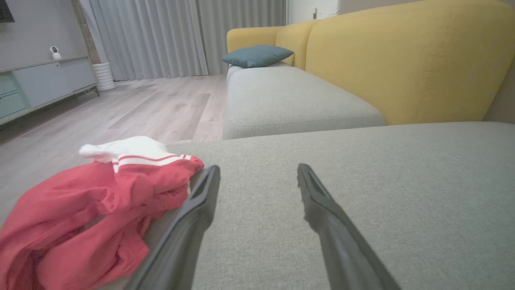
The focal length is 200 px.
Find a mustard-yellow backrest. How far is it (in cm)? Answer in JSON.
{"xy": [417, 55], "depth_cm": 56.9}
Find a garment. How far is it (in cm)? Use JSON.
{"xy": [59, 255], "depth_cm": 15.6}
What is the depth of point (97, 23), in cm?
300.2
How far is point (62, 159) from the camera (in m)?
1.147
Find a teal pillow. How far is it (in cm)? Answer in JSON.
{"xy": [260, 55], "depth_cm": 159.6}
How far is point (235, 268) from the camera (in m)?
0.197
